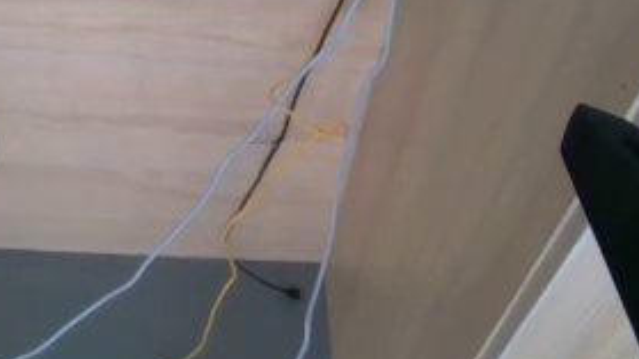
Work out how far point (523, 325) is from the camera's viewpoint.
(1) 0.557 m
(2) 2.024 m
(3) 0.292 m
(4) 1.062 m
(1) 0.557 m
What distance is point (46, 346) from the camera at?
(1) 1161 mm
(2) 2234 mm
(1) 1161 mm
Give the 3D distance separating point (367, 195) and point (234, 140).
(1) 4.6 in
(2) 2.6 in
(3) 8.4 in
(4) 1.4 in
(3) 8.4 in
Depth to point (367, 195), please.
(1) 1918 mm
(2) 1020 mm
(2) 1020 mm
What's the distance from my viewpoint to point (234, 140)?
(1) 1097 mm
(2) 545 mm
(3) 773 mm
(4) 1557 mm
(1) 1097 mm
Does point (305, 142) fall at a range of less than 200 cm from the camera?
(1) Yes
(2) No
(1) Yes
